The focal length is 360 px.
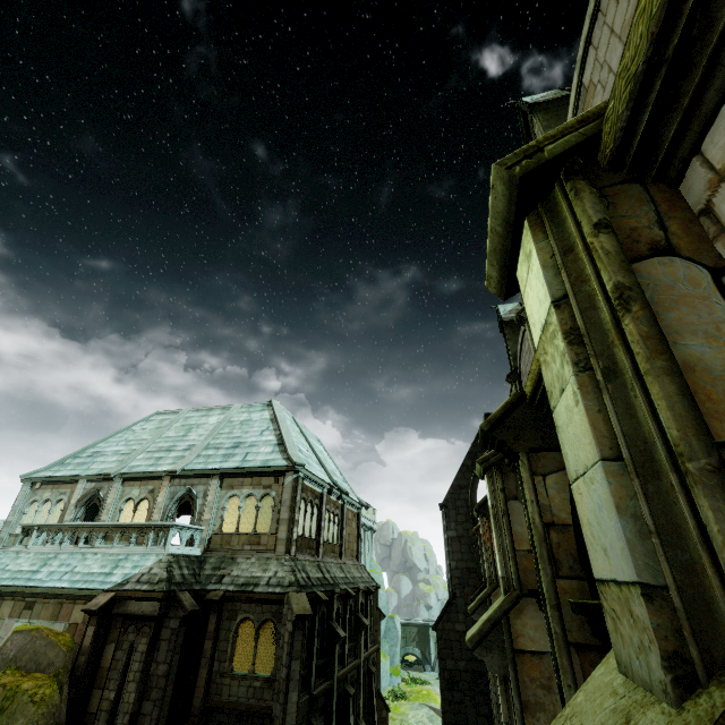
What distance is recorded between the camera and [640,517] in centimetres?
121

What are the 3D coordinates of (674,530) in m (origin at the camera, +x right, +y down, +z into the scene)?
(0.98, 0.53, 1.14)

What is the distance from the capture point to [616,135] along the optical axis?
1711mm

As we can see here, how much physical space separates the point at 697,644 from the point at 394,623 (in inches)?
1758

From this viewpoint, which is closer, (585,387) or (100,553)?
(585,387)

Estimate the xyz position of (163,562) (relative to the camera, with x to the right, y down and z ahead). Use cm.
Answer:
(-839, 844, 1530)

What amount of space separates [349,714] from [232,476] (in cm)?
1299

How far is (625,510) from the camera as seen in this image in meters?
1.24

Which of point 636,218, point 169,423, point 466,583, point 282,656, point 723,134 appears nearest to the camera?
point 723,134

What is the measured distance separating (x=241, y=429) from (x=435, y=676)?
39.8 metres

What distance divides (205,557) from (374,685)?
47.6 feet

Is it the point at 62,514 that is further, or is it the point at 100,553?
the point at 62,514

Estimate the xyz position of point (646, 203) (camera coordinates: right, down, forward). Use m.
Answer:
(1.33, -0.75, 1.70)

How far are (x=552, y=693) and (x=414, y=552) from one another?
8142 centimetres

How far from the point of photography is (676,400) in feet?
3.91

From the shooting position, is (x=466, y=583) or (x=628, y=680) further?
(x=466, y=583)

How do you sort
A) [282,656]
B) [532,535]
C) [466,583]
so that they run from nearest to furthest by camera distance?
[532,535] < [282,656] < [466,583]

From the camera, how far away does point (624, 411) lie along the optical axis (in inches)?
53.3

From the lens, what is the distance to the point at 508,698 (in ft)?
17.6

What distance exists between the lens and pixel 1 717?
33.5 ft

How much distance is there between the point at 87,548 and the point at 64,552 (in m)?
1.14

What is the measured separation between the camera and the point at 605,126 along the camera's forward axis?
5.92ft

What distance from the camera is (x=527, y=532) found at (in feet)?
20.6
